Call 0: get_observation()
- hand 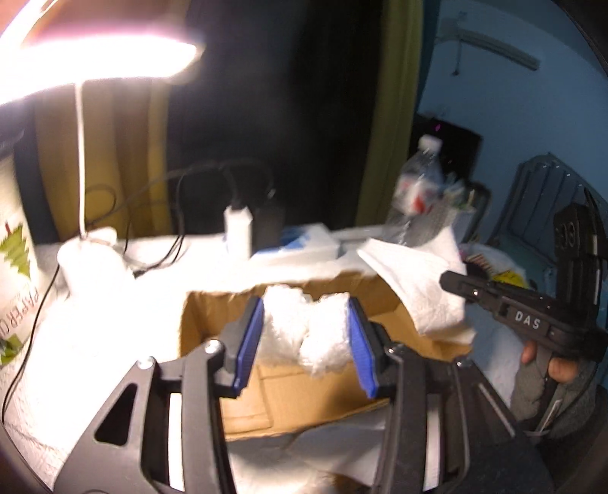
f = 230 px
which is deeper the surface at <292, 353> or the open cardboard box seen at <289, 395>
the open cardboard box seen at <289, 395>
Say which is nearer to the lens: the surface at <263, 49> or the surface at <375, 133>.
the surface at <263, 49>
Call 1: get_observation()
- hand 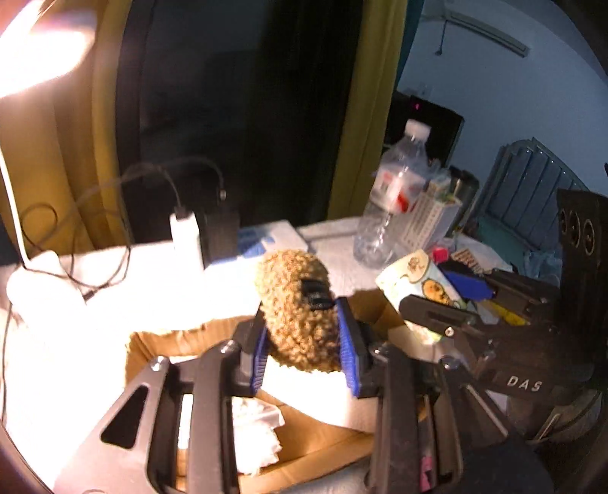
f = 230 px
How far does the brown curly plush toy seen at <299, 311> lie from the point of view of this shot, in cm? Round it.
approx. 9 centimetres
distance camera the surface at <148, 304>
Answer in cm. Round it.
approx. 22 centimetres
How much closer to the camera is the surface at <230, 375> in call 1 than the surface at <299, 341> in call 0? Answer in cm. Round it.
6 centimetres
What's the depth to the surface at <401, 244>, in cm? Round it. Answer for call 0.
approx. 36 centimetres
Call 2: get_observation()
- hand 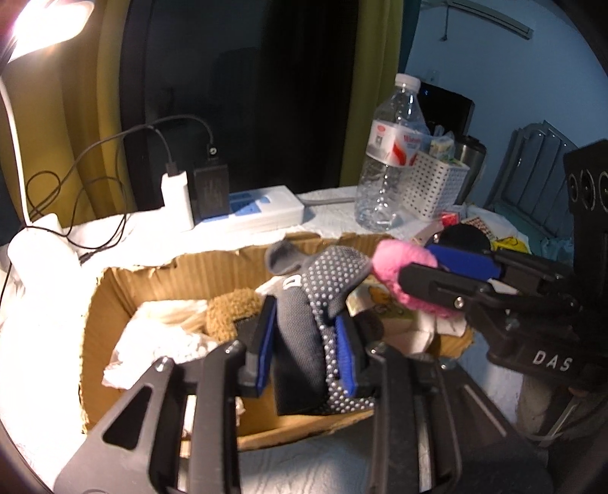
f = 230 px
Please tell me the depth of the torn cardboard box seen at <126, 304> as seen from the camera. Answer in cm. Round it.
approx. 15 centimetres
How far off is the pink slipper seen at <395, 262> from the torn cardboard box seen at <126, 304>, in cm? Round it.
approx. 20 centimetres
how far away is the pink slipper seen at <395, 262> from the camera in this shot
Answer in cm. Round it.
approx. 13 centimetres
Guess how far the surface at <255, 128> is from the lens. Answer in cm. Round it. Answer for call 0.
approx. 65 centimetres
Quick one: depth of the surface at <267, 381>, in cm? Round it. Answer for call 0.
approx. 19 centimetres
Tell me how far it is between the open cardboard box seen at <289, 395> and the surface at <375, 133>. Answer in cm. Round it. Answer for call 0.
approx. 91 centimetres
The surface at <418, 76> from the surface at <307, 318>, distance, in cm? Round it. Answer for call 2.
approx. 203 centimetres
